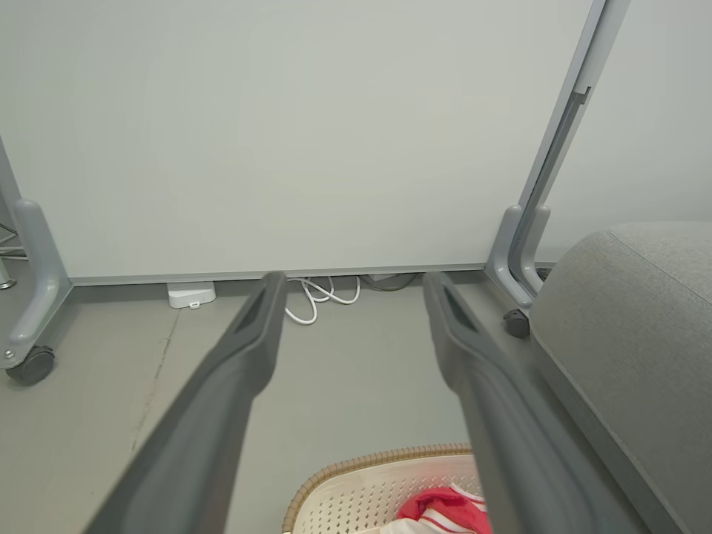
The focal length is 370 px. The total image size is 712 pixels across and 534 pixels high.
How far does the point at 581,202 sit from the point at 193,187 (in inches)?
33.60

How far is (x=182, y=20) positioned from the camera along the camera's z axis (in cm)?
50.1

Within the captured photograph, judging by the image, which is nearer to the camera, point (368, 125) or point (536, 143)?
point (368, 125)

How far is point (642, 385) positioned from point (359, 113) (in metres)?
0.579

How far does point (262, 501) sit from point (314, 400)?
171 millimetres

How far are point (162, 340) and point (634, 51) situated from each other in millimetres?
1058

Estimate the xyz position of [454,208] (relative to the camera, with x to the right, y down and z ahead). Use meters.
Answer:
(0.216, -0.129, 0.781)

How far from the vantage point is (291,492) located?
0.504 m

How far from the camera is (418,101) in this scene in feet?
2.074

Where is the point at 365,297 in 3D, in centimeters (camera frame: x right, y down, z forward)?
(2.4, 7.3, 86.4)

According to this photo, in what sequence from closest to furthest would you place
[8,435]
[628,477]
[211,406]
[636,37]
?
[211,406]
[628,477]
[8,435]
[636,37]

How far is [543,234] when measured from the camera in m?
0.881

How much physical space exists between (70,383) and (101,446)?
5.75 inches

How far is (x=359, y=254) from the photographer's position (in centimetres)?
80.4

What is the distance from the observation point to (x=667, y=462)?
402mm

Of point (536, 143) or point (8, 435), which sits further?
point (536, 143)

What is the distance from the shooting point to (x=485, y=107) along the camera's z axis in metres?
0.660

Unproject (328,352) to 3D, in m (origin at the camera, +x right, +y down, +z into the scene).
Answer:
(-0.051, 0.168, 0.716)

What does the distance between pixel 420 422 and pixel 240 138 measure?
1.864ft

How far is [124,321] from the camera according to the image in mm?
728

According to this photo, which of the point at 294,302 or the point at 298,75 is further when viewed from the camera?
the point at 294,302

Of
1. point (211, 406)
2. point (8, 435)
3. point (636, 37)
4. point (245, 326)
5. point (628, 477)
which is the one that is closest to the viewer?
point (211, 406)

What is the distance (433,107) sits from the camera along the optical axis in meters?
0.643
